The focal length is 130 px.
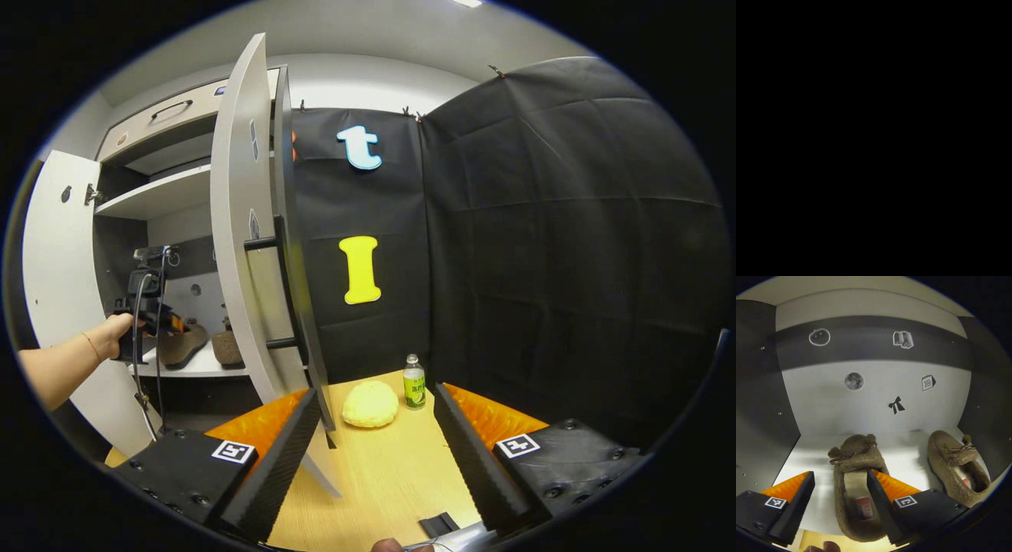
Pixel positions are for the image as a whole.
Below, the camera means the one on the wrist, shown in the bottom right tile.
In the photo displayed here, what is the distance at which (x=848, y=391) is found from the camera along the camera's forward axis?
244mm

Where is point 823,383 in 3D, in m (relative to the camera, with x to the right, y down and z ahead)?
(-0.100, -0.071, 0.227)

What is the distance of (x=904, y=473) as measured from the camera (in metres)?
0.209

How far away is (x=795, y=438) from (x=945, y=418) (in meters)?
0.416

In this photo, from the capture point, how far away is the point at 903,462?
0.773 ft

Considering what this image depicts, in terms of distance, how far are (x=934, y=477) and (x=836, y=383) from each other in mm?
294

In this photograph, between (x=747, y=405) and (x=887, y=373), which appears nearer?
(x=747, y=405)

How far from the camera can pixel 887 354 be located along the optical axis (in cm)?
21.9

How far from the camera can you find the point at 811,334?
17.4 centimetres

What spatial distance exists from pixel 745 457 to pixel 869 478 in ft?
0.594

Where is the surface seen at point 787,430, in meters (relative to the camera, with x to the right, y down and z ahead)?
(-0.193, 0.043, 0.222)

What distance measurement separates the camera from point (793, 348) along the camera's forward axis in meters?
0.179

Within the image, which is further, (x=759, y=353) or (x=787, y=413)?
(x=787, y=413)

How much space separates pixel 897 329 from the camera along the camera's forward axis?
0.193 m

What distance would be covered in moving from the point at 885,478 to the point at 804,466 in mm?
176

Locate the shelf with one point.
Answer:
(813, 456)

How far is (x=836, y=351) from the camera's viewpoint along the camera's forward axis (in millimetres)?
204

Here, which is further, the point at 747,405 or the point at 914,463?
the point at 914,463
